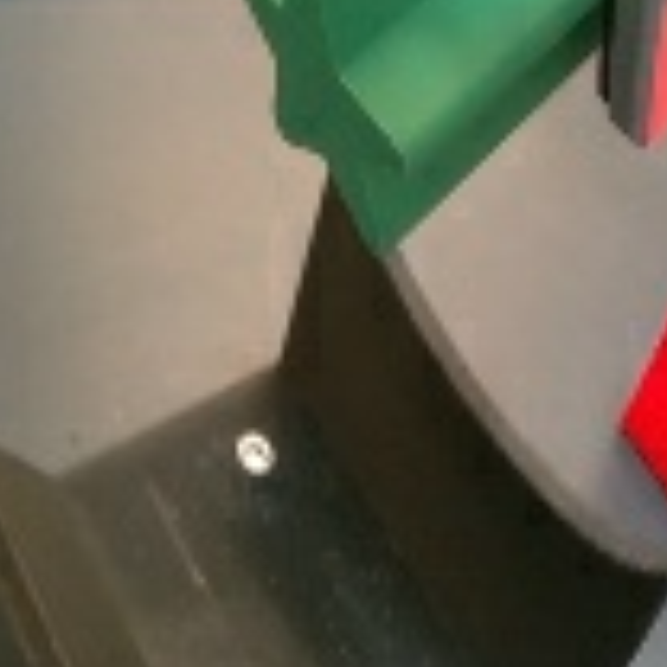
Operator: Find the distance between the spot at pixel (343, 509) and the camera. Report lengths in inches.
Robot: 11.2in.
Operator: I want to know how far the dark fixture located at (285, 580) is from the camera. Report lengths in inches.
Robot: 10.6in.
Operator: The spot at pixel (548, 137) or the spot at pixel (48, 86): which one is nearer the camera?
Robot: The spot at pixel (48, 86).
Operator: What's the camera's distance to the spot at pixel (67, 189), in inches?
Robot: 13.1in.
Operator: How much more distant from the viewpoint is the spot at pixel (221, 253) than the spot at pixel (343, 445), in inches?
Robot: 1.8in.
